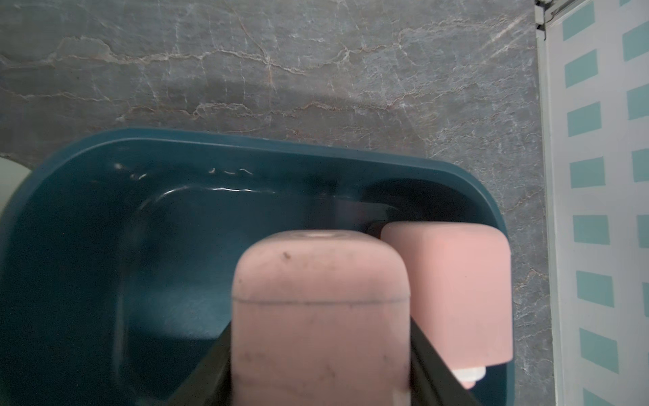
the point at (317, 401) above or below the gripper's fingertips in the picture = below
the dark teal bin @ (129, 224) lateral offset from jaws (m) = 0.125 left
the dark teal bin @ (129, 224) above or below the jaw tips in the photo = above
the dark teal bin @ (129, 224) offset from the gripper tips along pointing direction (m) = 0.061
